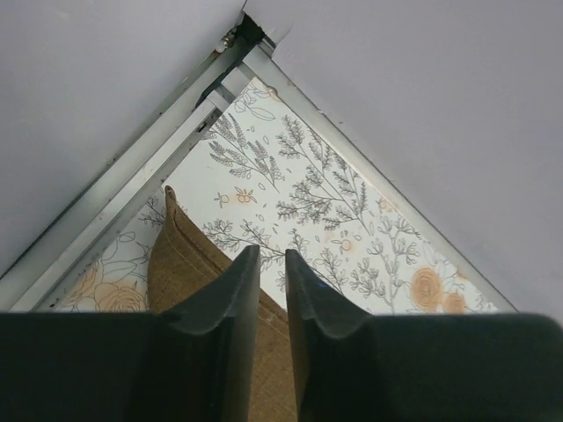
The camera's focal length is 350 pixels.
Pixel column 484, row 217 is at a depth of 30.0 cm.
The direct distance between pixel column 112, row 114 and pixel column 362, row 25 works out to 16.7 cm.
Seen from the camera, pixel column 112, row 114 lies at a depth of 20.1 cm.
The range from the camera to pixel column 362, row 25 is 22.3 cm.
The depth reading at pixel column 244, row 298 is 9.0 cm.
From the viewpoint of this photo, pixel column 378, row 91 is 25.8 cm away.
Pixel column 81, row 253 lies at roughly 22.3 cm from the camera.
